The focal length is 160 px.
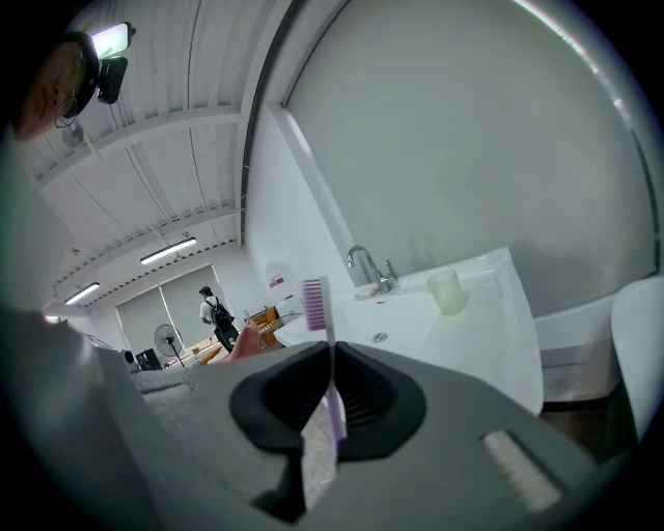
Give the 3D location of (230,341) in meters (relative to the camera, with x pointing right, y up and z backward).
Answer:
(-1.713, -1.276, -2.183)

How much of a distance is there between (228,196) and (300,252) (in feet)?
7.165

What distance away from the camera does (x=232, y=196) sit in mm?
2449

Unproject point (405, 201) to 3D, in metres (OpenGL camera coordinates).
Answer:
(0.341, 0.304, -0.685)

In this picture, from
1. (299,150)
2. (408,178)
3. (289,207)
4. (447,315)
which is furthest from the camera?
(289,207)

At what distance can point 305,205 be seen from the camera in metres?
1.066

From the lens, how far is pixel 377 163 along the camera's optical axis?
714mm

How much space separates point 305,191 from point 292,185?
20.3 centimetres

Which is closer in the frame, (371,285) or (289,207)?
(371,285)

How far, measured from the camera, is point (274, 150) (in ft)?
3.741

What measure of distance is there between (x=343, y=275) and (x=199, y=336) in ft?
15.920

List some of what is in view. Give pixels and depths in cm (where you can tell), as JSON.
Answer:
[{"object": "cup", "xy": [447, 291], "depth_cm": 33.3}, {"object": "purple toothbrush", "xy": [314, 300]}, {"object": "person", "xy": [216, 314], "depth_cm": 213.3}]

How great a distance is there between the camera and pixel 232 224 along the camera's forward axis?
3.352 meters

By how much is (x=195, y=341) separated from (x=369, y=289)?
512.0 cm

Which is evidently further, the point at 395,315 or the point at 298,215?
the point at 298,215

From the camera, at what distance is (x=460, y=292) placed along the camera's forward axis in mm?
324

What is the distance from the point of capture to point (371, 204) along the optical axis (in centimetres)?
83.3

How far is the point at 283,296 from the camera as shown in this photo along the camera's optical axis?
180.8 centimetres
